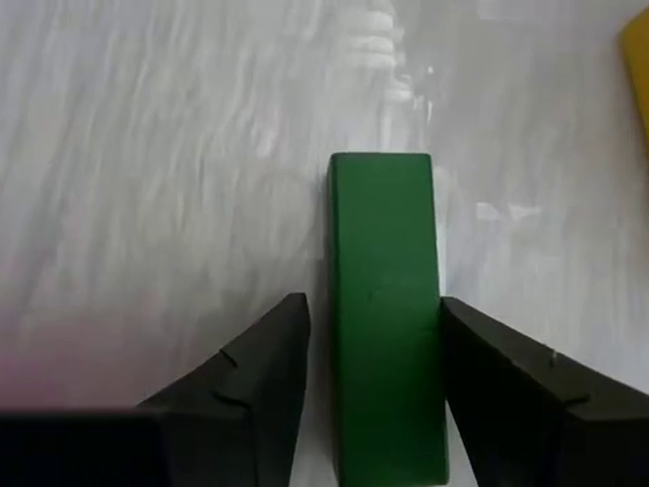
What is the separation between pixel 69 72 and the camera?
11.3 centimetres

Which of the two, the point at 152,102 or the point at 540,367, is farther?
the point at 152,102

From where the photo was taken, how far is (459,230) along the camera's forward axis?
11.5cm

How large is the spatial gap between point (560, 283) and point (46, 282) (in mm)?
129

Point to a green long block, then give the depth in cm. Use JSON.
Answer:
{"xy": [383, 306], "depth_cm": 9.8}

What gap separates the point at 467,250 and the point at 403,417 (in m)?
0.046

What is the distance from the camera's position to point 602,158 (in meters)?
0.122

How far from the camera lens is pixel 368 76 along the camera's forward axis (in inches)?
4.71

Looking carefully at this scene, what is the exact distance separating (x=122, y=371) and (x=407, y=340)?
6.7 centimetres

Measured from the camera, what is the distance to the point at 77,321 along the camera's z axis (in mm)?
104

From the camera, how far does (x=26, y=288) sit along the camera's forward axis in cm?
10.4

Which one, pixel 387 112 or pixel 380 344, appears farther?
pixel 387 112

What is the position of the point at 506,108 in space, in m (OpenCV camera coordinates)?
(0.050, -0.037, 0.122)

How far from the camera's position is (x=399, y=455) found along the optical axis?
0.094 metres

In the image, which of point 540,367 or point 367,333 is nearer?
point 540,367

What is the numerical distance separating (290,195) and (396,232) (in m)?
0.030

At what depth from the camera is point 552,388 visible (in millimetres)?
62

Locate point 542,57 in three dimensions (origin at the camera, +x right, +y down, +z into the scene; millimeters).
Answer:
(62, -53, 125)
